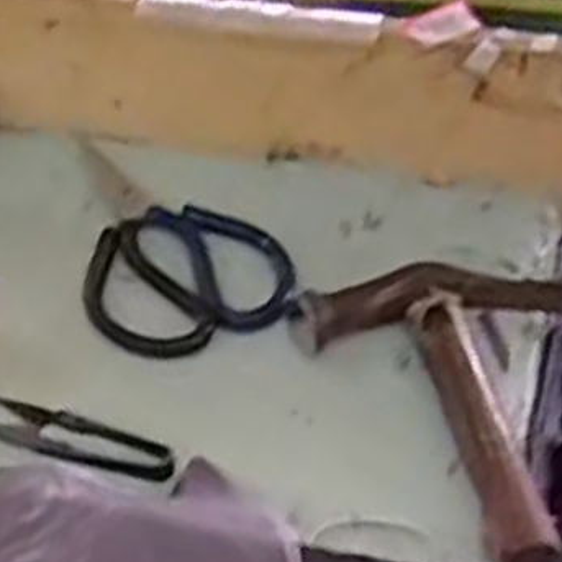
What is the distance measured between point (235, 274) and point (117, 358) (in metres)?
0.08

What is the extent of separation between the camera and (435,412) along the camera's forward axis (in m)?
0.57

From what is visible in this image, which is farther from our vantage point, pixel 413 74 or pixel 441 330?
pixel 413 74

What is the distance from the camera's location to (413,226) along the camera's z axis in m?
0.68

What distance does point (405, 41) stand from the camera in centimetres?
66.6

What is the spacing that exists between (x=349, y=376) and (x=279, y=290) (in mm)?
59

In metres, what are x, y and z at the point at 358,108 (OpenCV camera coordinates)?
(0.040, -0.092, 0.685)

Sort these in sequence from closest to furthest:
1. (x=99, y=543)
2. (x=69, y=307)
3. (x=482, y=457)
(x=99, y=543), (x=482, y=457), (x=69, y=307)

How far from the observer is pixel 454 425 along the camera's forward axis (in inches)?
21.67

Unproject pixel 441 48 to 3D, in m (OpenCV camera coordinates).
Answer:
(0.081, -0.119, 0.661)

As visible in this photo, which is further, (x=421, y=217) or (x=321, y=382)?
(x=421, y=217)

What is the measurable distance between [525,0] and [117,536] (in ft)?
7.01

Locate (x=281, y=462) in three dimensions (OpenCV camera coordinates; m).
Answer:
(0.000, 0.081, 0.546)

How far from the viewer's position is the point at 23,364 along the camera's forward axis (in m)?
0.61

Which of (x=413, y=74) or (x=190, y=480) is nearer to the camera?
(x=190, y=480)

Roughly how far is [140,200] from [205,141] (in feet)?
0.23

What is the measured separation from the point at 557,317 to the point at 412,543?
0.17m

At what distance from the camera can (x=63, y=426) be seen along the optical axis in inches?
21.90

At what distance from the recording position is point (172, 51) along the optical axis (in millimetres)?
692

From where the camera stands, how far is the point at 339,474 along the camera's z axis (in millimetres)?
541

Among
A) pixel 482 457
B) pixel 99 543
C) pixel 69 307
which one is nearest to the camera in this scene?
pixel 99 543

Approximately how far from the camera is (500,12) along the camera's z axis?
240.4 centimetres

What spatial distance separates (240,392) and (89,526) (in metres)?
0.12
